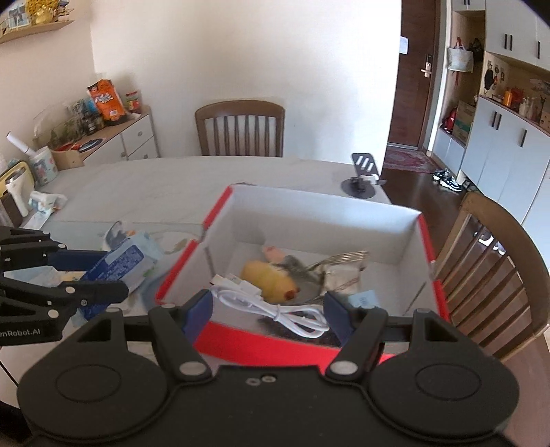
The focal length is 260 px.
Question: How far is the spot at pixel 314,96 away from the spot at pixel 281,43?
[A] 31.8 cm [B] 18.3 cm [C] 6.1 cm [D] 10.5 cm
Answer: A

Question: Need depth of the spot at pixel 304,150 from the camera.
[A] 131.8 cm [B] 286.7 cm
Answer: A

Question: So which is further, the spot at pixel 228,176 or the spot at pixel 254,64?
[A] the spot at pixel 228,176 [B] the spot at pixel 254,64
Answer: B

